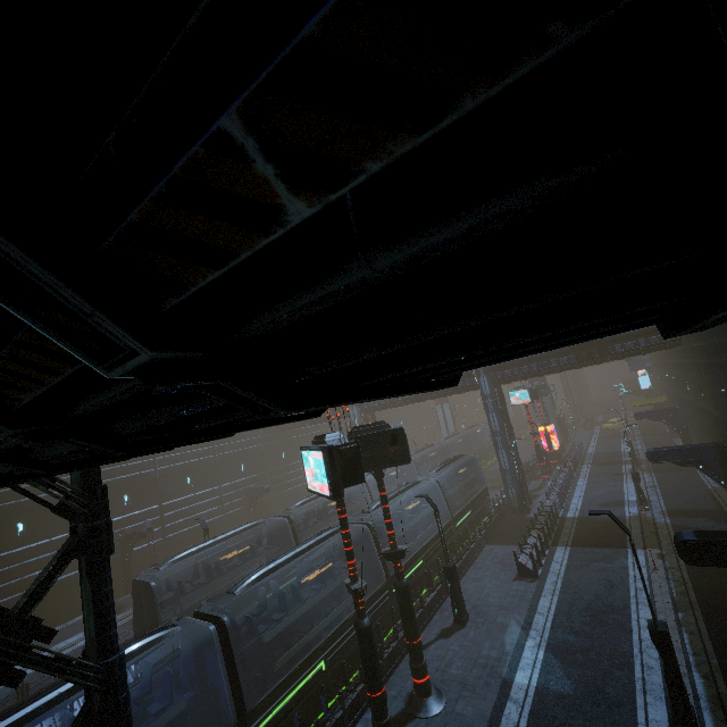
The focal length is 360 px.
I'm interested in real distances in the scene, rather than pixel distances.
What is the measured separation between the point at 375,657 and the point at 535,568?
11896 millimetres

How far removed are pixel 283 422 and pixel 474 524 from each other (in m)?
26.2

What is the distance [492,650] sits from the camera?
14289mm

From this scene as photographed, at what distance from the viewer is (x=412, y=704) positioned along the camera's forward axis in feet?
40.3

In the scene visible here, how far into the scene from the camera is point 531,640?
47.3ft

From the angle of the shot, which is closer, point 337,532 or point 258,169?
point 258,169

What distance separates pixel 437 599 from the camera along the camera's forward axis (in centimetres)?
1802

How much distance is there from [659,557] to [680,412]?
20.5 m

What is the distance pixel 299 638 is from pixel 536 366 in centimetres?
2304

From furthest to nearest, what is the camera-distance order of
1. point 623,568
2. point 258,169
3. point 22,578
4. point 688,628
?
point 22,578, point 623,568, point 688,628, point 258,169

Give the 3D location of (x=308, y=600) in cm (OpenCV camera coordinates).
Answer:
(-221, 951, 1460)

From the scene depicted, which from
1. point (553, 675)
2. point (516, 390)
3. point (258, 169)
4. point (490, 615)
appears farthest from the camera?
point (516, 390)

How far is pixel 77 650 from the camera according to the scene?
2136 cm

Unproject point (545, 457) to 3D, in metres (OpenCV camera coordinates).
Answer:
(19.23, 9.89, 38.34)

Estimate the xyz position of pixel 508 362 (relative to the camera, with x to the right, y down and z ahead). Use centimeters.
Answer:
(1130, -4, 2836)

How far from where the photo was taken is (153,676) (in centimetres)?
1569

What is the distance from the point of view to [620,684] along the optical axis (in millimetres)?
11594

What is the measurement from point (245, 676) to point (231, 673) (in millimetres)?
2569

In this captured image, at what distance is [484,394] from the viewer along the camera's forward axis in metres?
29.6

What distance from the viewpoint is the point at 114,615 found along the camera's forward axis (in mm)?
6707

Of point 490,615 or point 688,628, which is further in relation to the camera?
point 490,615

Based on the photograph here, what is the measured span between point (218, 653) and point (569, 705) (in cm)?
1086
